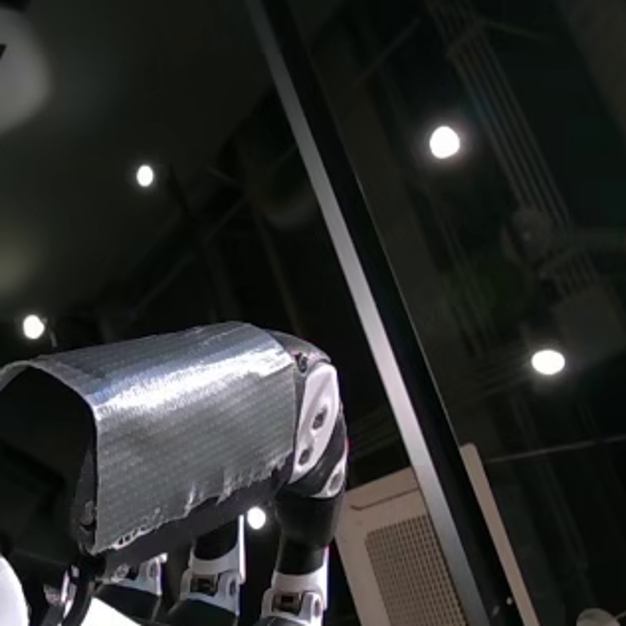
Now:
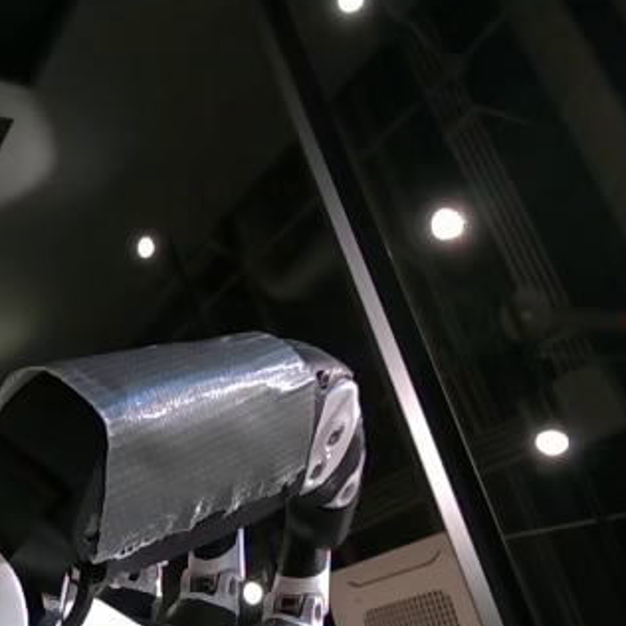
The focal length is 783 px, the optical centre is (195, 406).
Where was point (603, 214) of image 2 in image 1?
[607, 130]
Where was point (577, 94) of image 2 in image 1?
[584, 2]
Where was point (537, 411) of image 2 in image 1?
[538, 332]
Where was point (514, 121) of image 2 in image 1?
[518, 34]
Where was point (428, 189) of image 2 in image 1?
[429, 106]
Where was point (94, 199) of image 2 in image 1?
[91, 127]
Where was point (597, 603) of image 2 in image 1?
[594, 521]
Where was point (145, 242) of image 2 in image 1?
[145, 171]
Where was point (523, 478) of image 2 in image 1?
[525, 400]
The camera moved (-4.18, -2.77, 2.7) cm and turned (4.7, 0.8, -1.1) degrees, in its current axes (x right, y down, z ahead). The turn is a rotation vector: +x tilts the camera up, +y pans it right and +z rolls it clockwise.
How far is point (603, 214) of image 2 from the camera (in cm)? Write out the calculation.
Same point in image 1: (607, 130)
Lens distortion: small
Corrected for the turn = (607, 130) rotated by (-4.7, -0.8, 1.1) degrees = (588, 210)
Parallax in x = 588 - 603 = -15 px
Pixels from centre = 588 - 195 = 393 px
Depth = (focal length * move right - pixels from centre * move ahead) / parallax = (783 * (-4.18) - 393 * 2.7) / (-15) = (-3272.94 - 1061.1) / (-15) = -4334.04 / (-15) = 288.9 cm
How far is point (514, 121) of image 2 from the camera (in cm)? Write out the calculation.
Same point in image 1: (518, 34)
Lens distortion: small
Corrected for the turn = (518, 34) rotated by (-4.7, -0.8, 1.1) degrees = (501, 118)
Parallax in x = 501 - 514 = -13 px
Pixels from centre = 501 - 195 = 306 px
Depth = (focal length * move right - pixels from centre * move ahead) / parallax = (783 * (-4.18) - 306 * 2.7) / (-13) = (-3272.94 - 826.2) / (-13) = -4099.14 / (-13) = 315.3 cm
